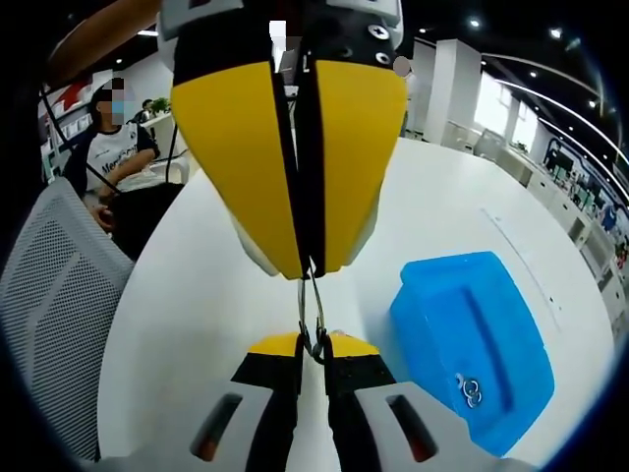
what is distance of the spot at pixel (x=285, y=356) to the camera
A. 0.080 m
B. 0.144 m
A. 0.080 m

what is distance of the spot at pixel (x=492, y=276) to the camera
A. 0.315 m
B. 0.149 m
B. 0.149 m

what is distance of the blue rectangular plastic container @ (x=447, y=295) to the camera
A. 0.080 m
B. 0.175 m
B. 0.175 m

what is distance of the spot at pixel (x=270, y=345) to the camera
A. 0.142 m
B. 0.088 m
B. 0.088 m

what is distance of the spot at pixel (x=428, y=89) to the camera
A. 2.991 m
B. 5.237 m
A. 2.991 m

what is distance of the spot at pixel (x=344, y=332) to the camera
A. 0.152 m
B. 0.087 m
A. 0.152 m

